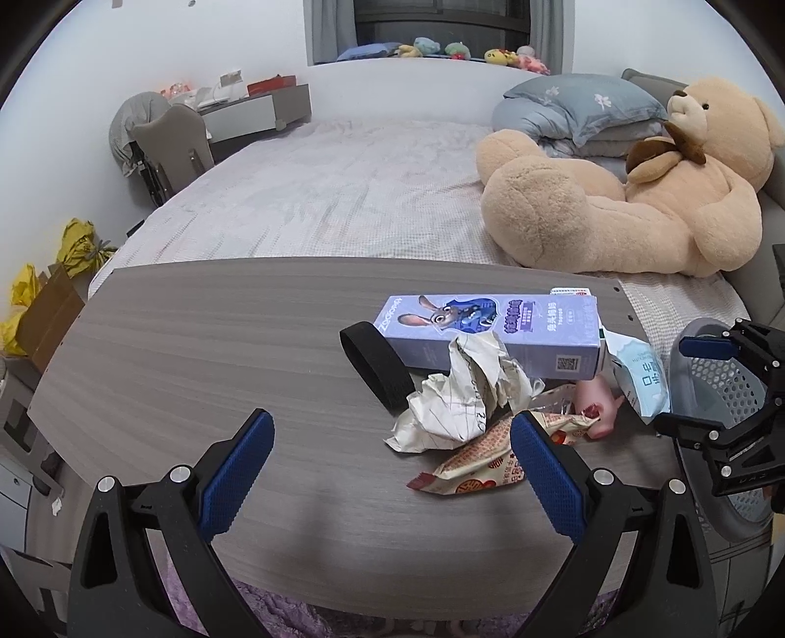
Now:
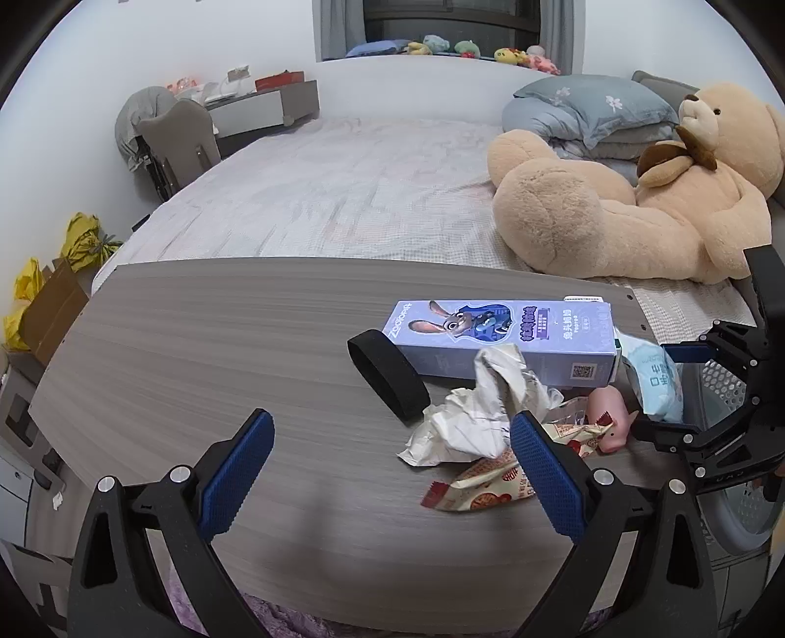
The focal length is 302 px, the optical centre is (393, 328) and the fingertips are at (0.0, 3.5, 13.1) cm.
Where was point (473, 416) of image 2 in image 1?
[447, 401]
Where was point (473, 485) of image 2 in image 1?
[460, 475]
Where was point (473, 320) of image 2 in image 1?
[460, 313]
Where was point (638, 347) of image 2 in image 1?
[626, 345]
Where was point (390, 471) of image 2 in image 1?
[379, 458]
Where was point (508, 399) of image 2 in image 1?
[486, 386]
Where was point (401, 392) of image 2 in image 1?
[388, 381]
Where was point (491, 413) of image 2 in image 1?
[466, 398]
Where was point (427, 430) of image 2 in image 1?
[412, 417]
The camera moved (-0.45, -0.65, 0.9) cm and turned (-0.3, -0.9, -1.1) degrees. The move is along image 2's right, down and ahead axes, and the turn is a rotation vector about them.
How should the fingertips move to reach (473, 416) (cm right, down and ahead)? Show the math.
Match in image 1: (447, 401)
Lens distortion: too large to triangulate
Depth ≈ 12.9 cm
Right of the camera ≈ 3.6 cm
Down from the camera ≈ 4.0 cm
Offset = (right, down, depth) − fingertips = (3.6, 4.0, 12.9) − (0.0, 3.5, 13.1) = (3.6, 0.5, -0.2) cm
Between the fingers? maybe
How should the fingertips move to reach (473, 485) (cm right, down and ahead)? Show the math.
Match in image 1: (460, 475)
Lens distortion: too large to triangulate
Depth ≈ 13.6 cm
Right of the camera ≈ 4.1 cm
Down from the camera ≈ 8.0 cm
Offset = (right, down, depth) − fingertips = (4.1, 8.0, 13.6) − (0.0, 3.5, 13.1) = (4.1, 4.5, 0.5) cm
Between the fingers? no
